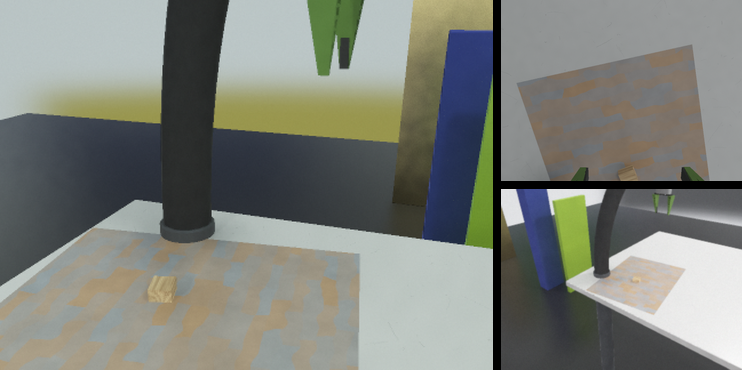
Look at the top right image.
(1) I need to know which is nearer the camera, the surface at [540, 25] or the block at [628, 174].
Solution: Looks like the surface at [540, 25].
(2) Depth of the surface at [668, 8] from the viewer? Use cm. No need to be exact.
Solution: Maybe 40 centimeters.
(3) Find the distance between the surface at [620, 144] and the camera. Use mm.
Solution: The surface at [620, 144] sits about 466 millimeters away.
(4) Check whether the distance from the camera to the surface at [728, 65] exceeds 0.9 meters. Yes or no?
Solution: No
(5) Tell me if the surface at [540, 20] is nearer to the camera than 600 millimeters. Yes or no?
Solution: Yes
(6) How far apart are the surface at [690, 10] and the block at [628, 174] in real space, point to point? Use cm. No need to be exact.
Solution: Close to 35 centimeters.
